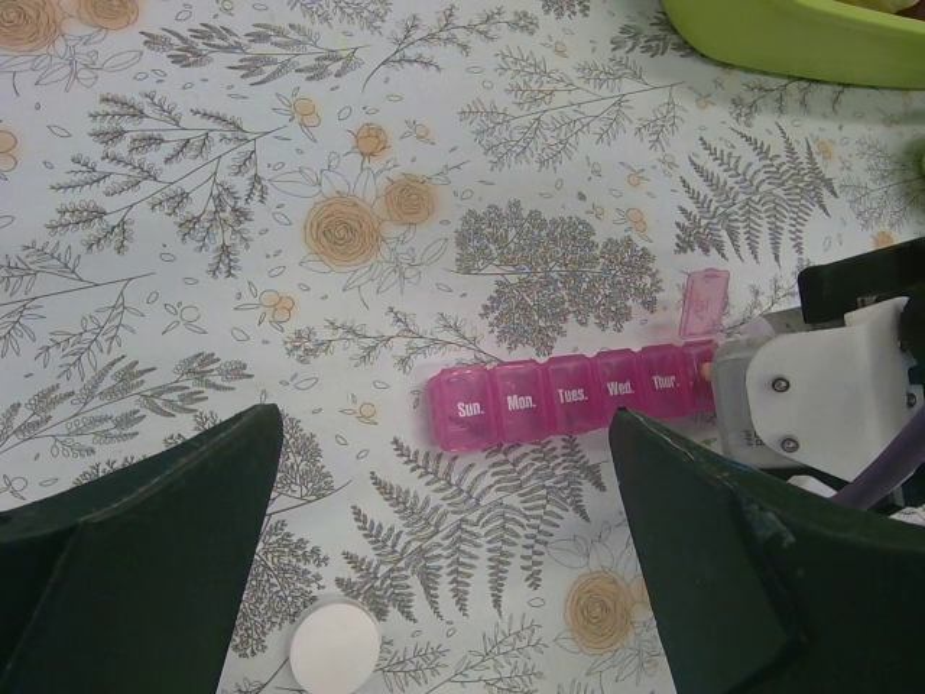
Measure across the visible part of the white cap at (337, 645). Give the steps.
True size ≈ 3.9 cm
Opposite edges: (289, 645), (380, 645)
Size in the image = 380 - 289 = 91 px
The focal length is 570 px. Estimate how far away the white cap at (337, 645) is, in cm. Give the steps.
Distance from the camera = focal length * true size / size in the image = 570 * 3.9 / 91 = 24.4 cm
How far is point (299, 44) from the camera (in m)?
0.305
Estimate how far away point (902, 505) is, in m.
0.206
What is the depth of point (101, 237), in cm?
25.8
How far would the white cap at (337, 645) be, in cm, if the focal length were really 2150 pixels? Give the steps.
Distance from the camera = focal length * true size / size in the image = 2150 * 3.9 / 91 = 92.1 cm
